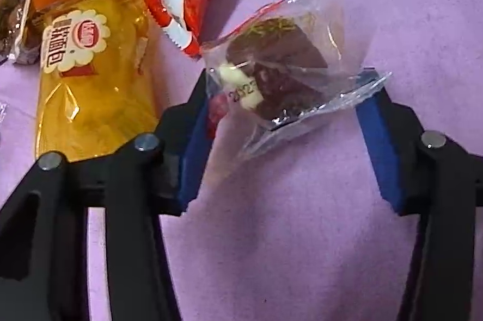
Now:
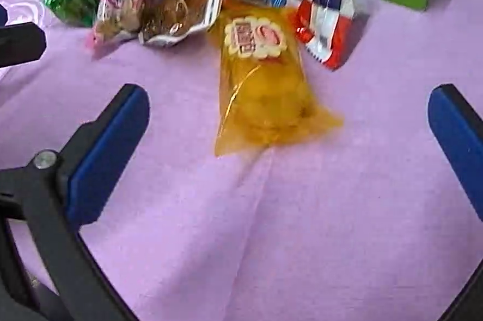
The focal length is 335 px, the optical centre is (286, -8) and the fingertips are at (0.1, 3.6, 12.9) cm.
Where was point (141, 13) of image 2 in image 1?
out of view
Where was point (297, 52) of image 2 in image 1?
[134, 47]
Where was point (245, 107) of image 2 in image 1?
[72, 139]
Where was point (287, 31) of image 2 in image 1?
[122, 21]
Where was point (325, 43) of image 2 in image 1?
[181, 24]
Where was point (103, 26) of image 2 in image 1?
out of view
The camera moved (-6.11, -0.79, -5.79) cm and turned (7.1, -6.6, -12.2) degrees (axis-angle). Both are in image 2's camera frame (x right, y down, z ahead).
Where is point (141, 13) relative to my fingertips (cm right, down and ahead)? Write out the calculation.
Same point in image 1: out of view, so can't triangulate
Depth ≈ 22.4 cm
Right of the camera ≈ -10.4 cm
Down from the camera ≈ 1.5 cm
From the fingertips = (right, down, depth) - fingertips = (-10.4, 1.5, 22.4) - (0.1, 3.6, 12.9) = (-10.5, -2.1, 9.5) cm
Is that point where the fingertips would close? no
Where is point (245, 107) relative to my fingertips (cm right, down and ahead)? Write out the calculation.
Same point in image 1: (72, 139)
Lens distortion: too large to triangulate
Depth ≈ 15.5 cm
Right of the camera ≈ -2.0 cm
Down from the camera ≈ 5.6 cm
From the fingertips = (right, down, depth) - fingertips = (-2.0, 5.6, 15.5) - (0.1, 3.6, 12.9) = (-2.1, 2.0, 2.6) cm
Is that point where the fingertips would close? no
